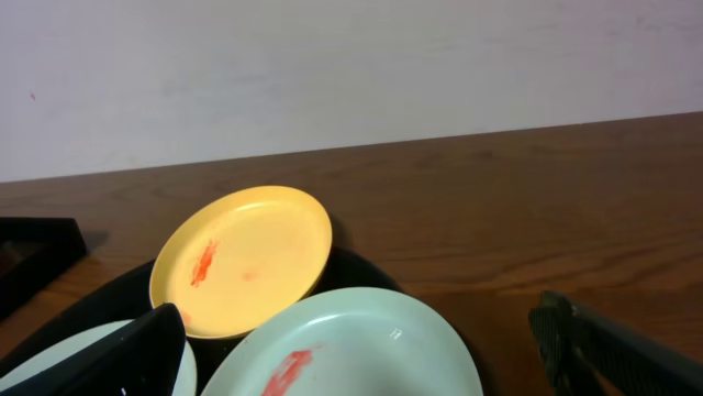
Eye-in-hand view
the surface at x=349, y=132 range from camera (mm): 606
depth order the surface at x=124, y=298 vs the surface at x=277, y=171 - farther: surface at x=277, y=171
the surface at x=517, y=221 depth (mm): 376
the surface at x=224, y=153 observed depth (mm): 662
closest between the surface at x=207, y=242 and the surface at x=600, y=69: surface at x=207, y=242
